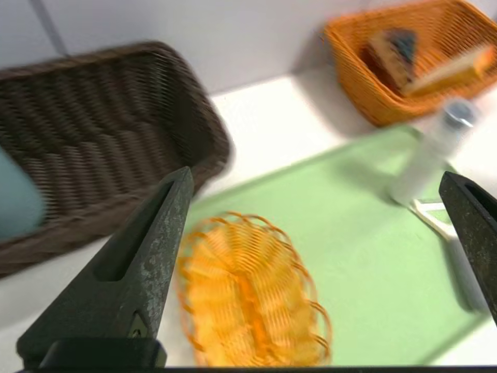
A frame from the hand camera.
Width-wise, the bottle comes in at 3.2 cm.
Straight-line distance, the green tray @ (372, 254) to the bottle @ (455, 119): 17.2 cm.
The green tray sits 39.0 cm from the camera.
